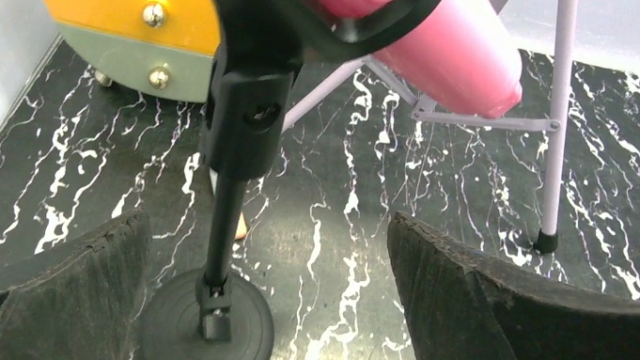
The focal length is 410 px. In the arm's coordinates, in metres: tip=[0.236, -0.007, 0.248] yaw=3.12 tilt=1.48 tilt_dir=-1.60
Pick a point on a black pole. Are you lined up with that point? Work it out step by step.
Black pole: at (225, 222)
Where the gripper would land if lowered straight down: (268, 218)
Offset right in the image ≈ -0.015 m
Offset up in the image ≈ 0.008 m
Image right, in the arm's axes = (cos(yaw), sin(yaw)) = (cos(3.12), sin(3.12)) = (-1.000, 0.022)
Image up, in the arm's axes = (-sin(yaw), cos(yaw)) = (-0.022, -1.000)
Move = offset right × image right + offset up × image up = -0.015 × (-1.000, 0.022) + 0.008 × (-0.022, -1.000) = (0.015, -0.008) m
Goal = tip + move = (0.236, -0.007) + (0.015, -0.008) = (0.251, -0.015) m
Distance to move = √(0.015² + (-0.008)²) = 0.017 m
Lined up (within 0.02 m)? 0.017 < 0.02, so yes
